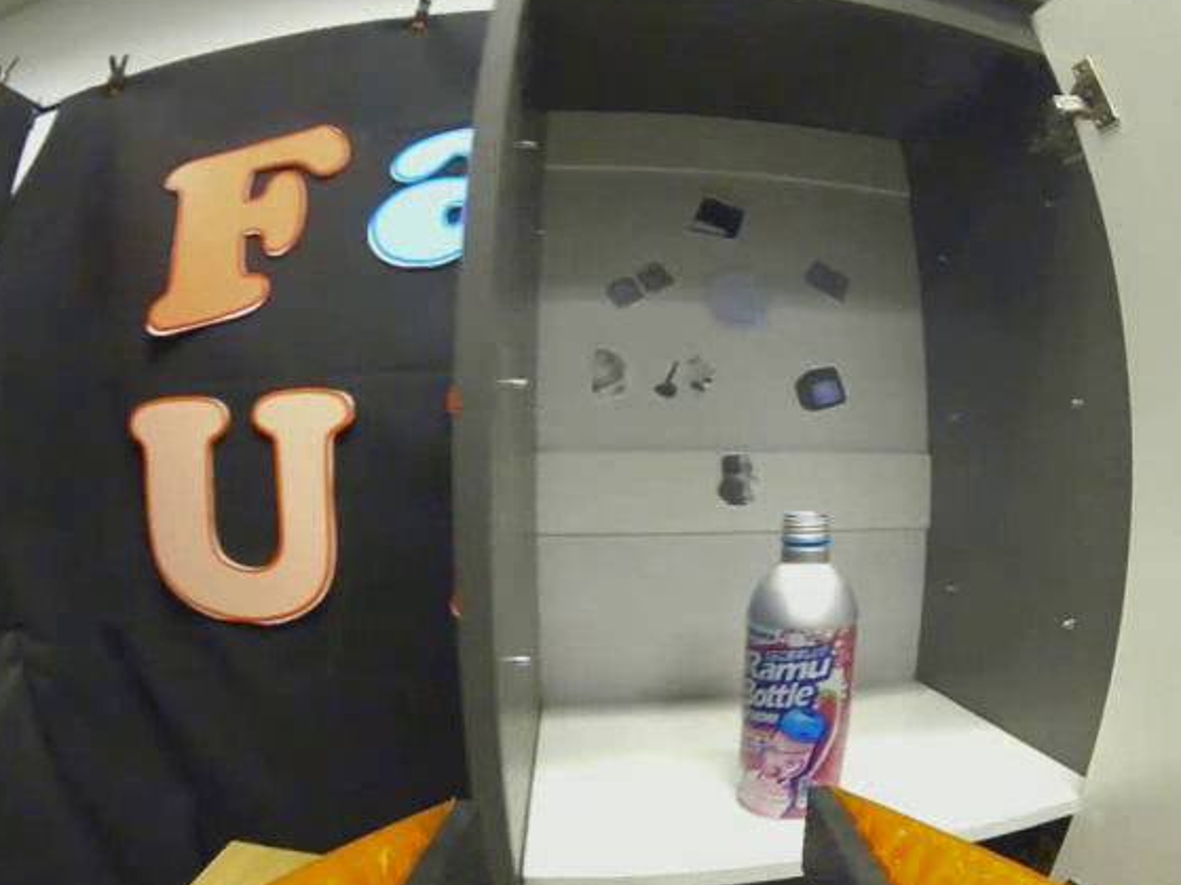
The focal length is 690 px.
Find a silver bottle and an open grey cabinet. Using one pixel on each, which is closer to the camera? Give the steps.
Silver bottle: pixel (797, 664), depth ≈ 35.4 cm
Open grey cabinet: pixel (497, 579), depth ≈ 29.2 cm
Comparison: 29.2 < 35.4
Closer to the camera: open grey cabinet
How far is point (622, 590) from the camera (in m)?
0.578
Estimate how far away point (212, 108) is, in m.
0.679
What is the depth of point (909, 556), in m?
0.604
